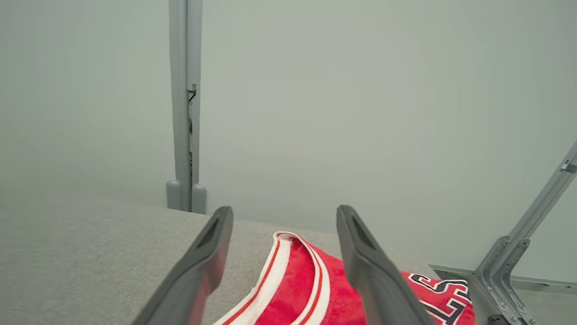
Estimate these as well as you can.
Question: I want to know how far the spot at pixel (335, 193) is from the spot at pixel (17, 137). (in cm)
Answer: Around 85.3 centimetres.

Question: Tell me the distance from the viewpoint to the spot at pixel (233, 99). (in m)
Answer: 0.609 metres.

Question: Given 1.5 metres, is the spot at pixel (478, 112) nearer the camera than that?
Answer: yes

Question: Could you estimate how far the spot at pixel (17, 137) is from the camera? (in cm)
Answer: 61.0 centimetres, roughly.

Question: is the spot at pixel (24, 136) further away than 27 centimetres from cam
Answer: yes

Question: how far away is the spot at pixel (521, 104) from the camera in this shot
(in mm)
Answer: It's roughly 640 millimetres from the lens.

